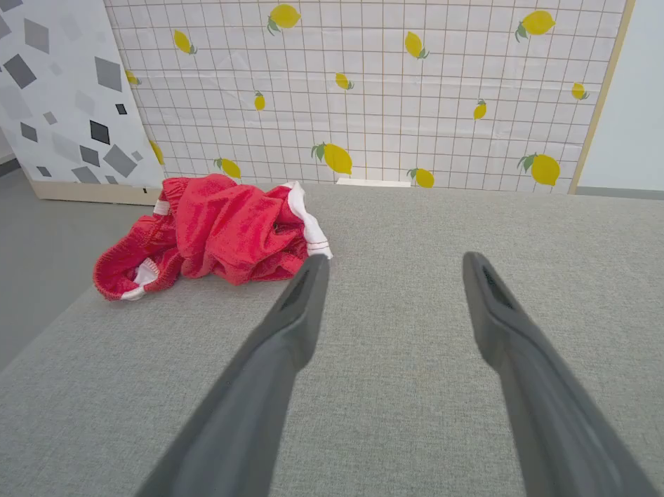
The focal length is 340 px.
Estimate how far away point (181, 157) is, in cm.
104.9
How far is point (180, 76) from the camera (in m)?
0.903
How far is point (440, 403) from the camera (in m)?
0.223
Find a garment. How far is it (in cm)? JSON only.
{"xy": [228, 230], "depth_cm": 28.6}
